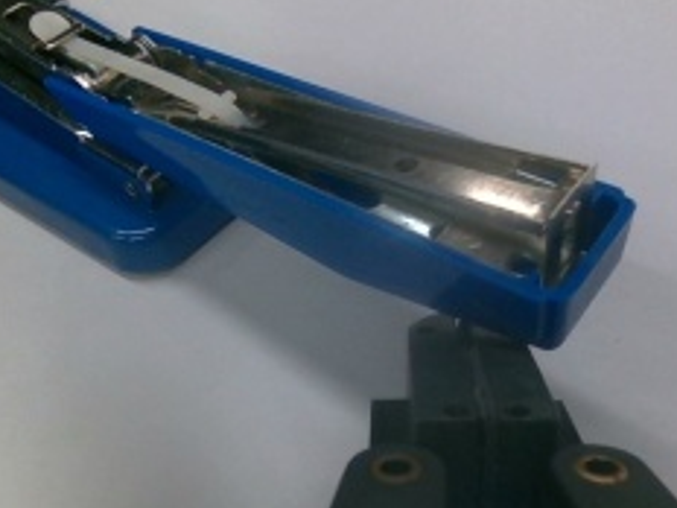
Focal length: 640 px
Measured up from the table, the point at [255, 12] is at 0.0cm.
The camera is 10.9cm above the table.
